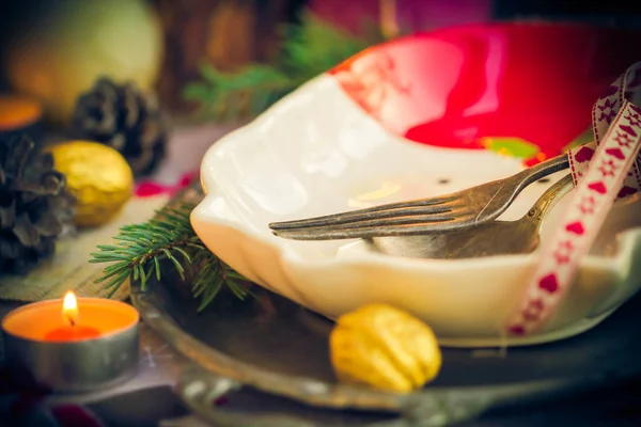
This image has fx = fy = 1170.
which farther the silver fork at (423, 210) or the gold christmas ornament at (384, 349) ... the silver fork
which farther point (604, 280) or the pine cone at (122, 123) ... the pine cone at (122, 123)
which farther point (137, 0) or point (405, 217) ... point (137, 0)
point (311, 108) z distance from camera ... 464 mm
